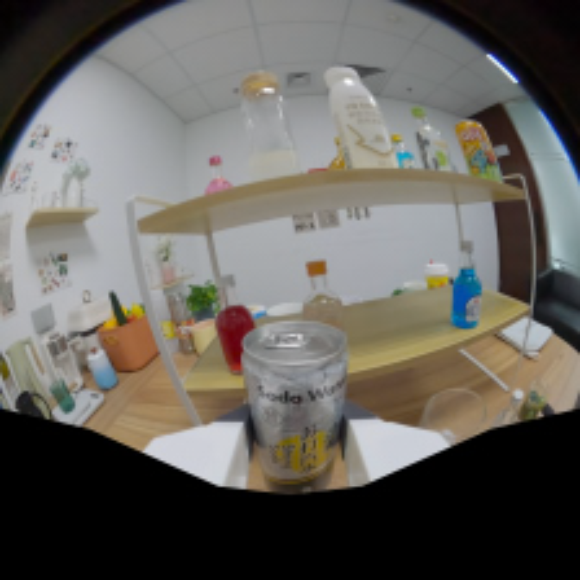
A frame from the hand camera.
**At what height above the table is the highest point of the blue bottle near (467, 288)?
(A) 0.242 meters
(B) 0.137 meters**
A

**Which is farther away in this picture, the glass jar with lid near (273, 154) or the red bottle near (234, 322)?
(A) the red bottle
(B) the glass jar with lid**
A

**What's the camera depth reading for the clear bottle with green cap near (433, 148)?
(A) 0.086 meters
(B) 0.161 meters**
B

